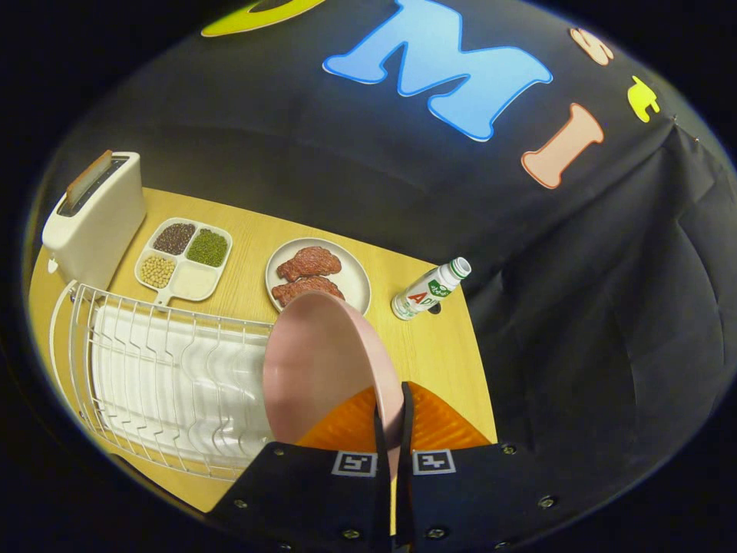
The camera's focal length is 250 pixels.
Along the camera's viewing axis, the spot at pixel (x=237, y=336) is 33.6 cm out.
The estimated distance from the spot at pixel (x=286, y=291) to the pink plate seen at (x=322, y=369) is 24.1 cm.
The camera sees the pink plate seen at (x=322, y=369) at a depth of 20.7 cm.
Of the orange mat seen at (x=434, y=426) and the spot at pixel (x=286, y=291), the camera is closer to the orange mat seen at (x=434, y=426).
With the spot at pixel (x=309, y=329) set to zero depth, the spot at pixel (x=521, y=334) sits at 53.4 cm.
Judging by eye, the spot at pixel (x=524, y=206) is 57.1 cm from the camera.
The spot at pixel (x=561, y=394) has a depth from the camera of 54.2 cm.
From where the picture was taken, the spot at pixel (x=527, y=183) is about 49.8 cm away.
